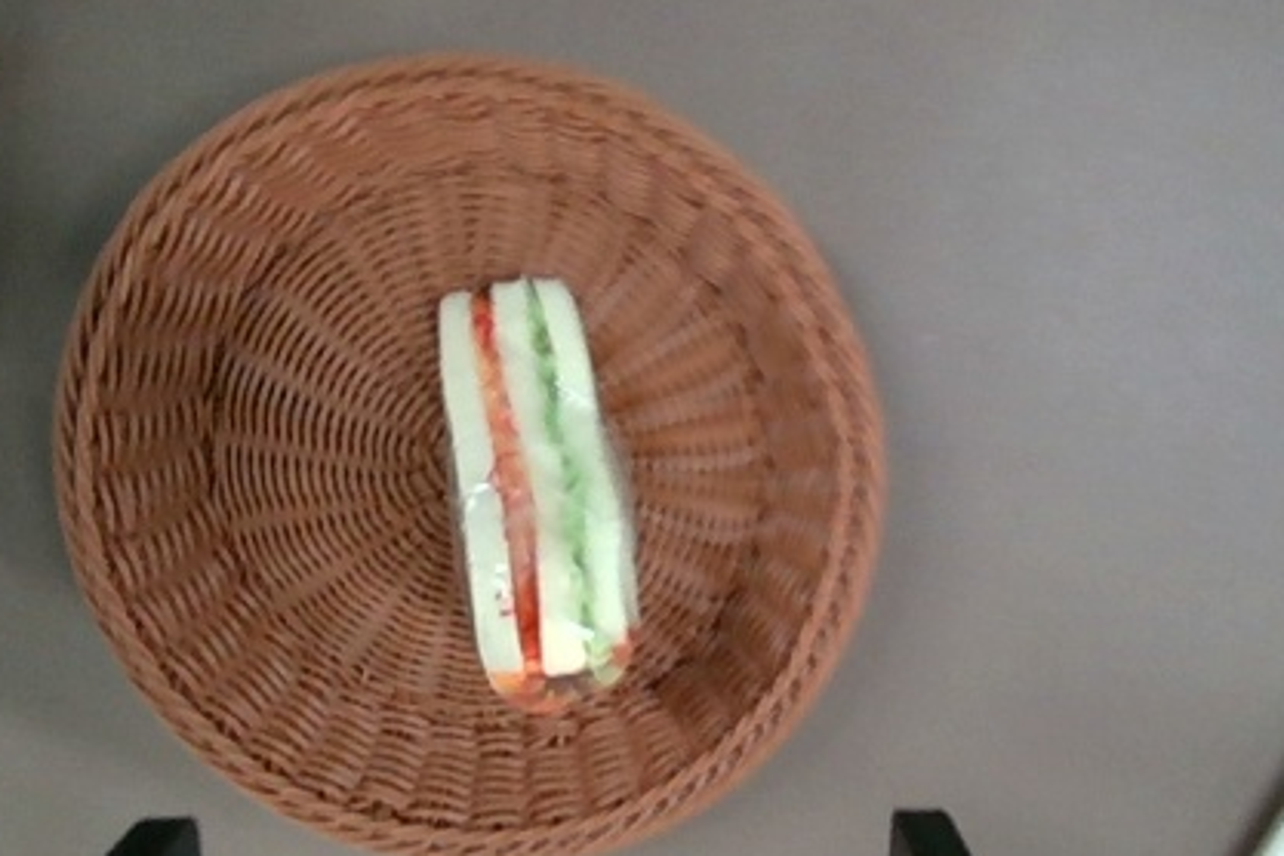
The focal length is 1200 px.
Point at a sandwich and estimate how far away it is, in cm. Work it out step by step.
Position in the image: (537, 494)
Edge pixels: (513, 282), (569, 700)
Span in pixels = √((569 - 513)² + (700 - 282)²) = 422 px
Physical span ≈ 14.6 cm
Distance = focal length · physical span / span in pixels = 1200 · 14.6 / 422 = 41.5 cm
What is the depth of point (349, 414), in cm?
45.8
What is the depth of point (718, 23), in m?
0.438
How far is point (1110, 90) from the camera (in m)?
0.439
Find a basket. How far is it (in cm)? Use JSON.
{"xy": [263, 608], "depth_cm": 47.4}
